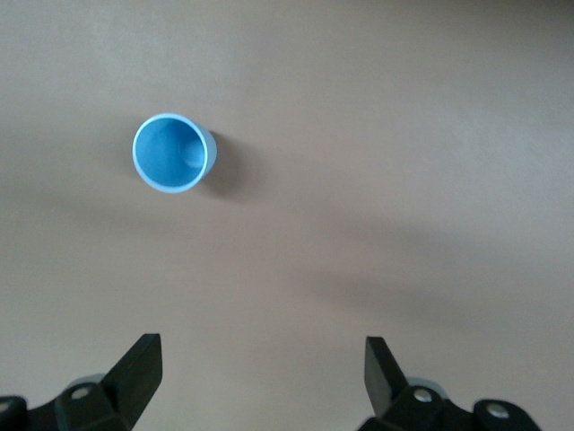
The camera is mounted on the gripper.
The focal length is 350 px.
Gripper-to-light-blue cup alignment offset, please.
left 13.3 centimeters / up 10.9 centimeters

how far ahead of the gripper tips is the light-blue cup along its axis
around 29.6 centimeters

